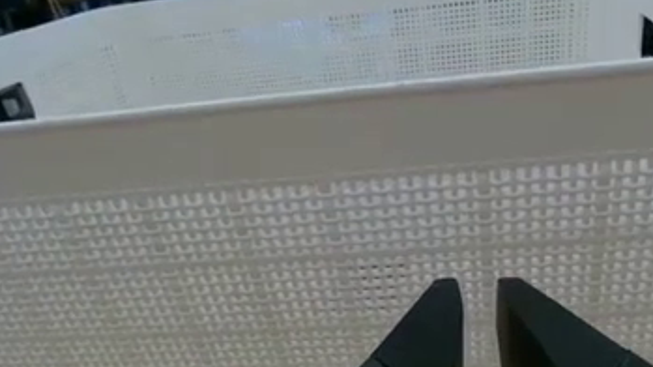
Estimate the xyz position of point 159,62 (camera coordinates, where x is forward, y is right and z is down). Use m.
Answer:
(0.446, -0.114, -0.084)

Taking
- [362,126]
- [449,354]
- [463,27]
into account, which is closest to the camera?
[449,354]

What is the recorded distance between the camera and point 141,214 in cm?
19.3

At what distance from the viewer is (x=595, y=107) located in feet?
0.471

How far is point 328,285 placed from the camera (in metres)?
0.192

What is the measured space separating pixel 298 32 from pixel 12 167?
0.836 feet

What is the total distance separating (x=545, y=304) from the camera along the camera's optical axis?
0.289 feet

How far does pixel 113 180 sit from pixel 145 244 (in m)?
0.023

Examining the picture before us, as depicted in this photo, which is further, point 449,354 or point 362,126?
point 362,126

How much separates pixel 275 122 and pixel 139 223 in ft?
0.192

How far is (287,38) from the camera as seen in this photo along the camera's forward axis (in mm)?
419

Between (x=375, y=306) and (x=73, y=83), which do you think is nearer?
(x=375, y=306)

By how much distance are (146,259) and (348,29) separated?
25.2 cm

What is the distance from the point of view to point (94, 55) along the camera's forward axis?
1.453ft

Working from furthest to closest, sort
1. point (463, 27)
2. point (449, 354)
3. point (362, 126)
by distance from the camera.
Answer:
1. point (463, 27)
2. point (362, 126)
3. point (449, 354)

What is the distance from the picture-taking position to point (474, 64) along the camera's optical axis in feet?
1.301

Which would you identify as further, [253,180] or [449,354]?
[253,180]

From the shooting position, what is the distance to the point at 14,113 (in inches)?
15.09

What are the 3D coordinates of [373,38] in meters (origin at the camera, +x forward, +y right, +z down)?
(0.405, 0.032, -0.097)

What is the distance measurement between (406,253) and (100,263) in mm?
100

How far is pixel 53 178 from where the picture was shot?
0.192m

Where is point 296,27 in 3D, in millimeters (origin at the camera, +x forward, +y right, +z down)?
(416, -19, -105)

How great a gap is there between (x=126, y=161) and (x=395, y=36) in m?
0.258
